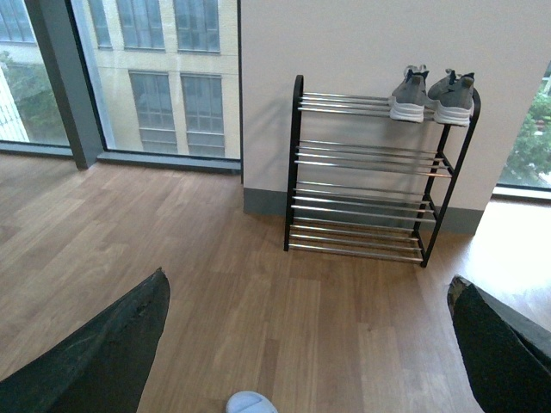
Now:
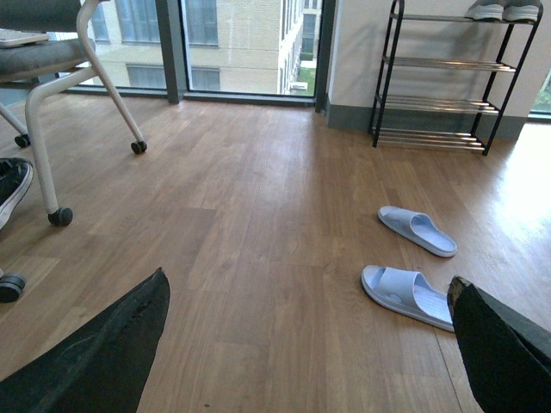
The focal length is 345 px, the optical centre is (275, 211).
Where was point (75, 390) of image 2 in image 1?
on the gripper
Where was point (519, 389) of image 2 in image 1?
on the gripper
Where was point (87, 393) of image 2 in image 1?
on the gripper
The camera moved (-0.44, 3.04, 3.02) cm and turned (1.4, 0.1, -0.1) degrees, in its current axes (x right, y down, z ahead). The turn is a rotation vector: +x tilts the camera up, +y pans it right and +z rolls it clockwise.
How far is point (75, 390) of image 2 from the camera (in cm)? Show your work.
Same point in image 1: it moves with the camera, so can't triangulate
Estimated depth ≈ 6.5 cm
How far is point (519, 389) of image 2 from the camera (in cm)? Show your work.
Same point in image 1: it moves with the camera, so can't triangulate
Estimated depth ≈ 7.4 cm
